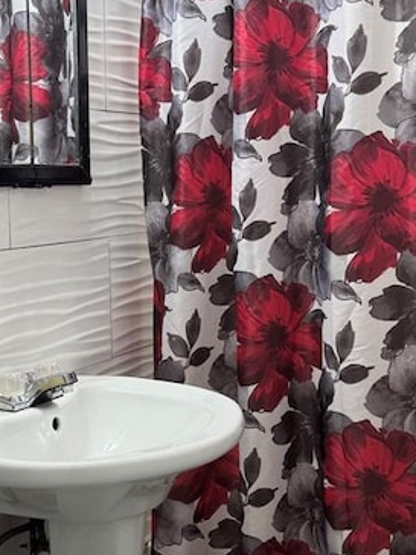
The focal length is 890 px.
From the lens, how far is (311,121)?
2.10 metres

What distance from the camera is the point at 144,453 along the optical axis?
150 centimetres

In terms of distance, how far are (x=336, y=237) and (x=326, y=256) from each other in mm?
56

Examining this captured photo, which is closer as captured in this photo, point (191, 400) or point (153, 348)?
point (191, 400)

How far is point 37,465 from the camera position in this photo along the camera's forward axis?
4.73 feet

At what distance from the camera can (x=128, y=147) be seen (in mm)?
2270

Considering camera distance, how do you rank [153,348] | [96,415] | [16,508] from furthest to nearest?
1. [153,348]
2. [96,415]
3. [16,508]

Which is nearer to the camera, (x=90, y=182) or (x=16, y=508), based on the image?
(x=16, y=508)

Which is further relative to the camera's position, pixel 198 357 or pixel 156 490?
pixel 198 357

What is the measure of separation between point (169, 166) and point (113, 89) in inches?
9.2

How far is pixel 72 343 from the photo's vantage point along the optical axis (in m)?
2.06

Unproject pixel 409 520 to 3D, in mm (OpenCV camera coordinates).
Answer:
(462, 561, 2070)

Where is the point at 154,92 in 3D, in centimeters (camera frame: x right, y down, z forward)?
(-13, -45, 221)

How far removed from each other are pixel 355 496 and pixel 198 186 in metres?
0.83

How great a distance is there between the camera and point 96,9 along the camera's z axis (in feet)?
6.94

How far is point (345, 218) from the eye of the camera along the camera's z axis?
2036mm

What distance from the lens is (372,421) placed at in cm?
207

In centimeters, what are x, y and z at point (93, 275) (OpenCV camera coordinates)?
(-28, 0, 214)

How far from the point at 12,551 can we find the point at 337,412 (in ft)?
2.62

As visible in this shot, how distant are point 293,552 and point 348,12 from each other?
50.7 inches

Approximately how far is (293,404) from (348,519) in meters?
0.30

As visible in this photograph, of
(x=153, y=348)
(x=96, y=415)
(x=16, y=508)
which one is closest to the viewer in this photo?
(x=16, y=508)

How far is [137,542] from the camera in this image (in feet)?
5.63
